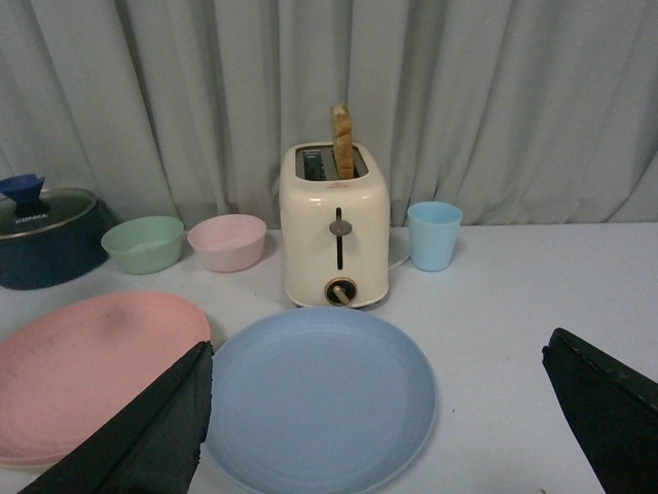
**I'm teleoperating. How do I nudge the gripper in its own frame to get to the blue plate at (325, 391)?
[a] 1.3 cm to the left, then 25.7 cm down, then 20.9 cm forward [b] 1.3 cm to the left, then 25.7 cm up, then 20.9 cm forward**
[a]

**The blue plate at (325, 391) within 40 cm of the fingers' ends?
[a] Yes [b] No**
[a]

